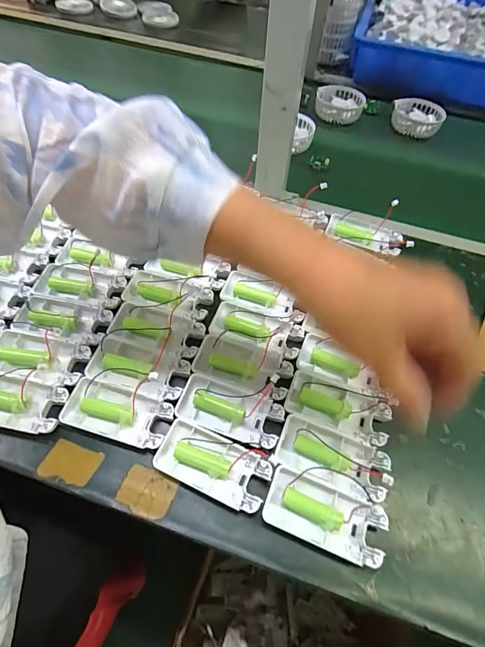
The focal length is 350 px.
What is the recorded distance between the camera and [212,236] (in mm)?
209

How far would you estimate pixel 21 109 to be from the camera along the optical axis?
7.95 inches

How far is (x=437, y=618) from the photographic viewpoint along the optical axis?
0.828 ft

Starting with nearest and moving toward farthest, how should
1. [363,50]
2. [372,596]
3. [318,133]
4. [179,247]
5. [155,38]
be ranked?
[179,247], [372,596], [318,133], [363,50], [155,38]

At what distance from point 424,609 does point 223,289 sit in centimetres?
32.3

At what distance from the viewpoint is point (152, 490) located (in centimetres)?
29.3

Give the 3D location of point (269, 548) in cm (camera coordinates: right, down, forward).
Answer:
(2.1, 17.5, 27.2)

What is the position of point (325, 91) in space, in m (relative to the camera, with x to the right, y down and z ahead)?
(0.156, -0.437, 0.658)

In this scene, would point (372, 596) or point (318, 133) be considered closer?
point (372, 596)

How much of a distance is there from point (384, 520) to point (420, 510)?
0.039m

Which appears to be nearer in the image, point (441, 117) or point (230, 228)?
point (230, 228)

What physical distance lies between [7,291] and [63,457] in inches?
7.79

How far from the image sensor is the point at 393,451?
12.15 inches

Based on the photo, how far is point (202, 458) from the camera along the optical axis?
0.296 m

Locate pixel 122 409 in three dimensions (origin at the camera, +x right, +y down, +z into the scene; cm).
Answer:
(-10.8, 7.7, 31.5)

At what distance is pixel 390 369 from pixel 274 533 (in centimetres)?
17.1

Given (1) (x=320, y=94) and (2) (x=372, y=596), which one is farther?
(1) (x=320, y=94)

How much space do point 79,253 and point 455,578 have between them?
0.473 meters

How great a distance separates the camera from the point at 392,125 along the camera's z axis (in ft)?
2.107

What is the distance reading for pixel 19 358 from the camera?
13.25 inches

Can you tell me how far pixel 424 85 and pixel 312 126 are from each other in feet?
1.006

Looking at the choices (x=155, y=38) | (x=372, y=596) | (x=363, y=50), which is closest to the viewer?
(x=372, y=596)

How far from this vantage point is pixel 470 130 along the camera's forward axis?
26.37 inches
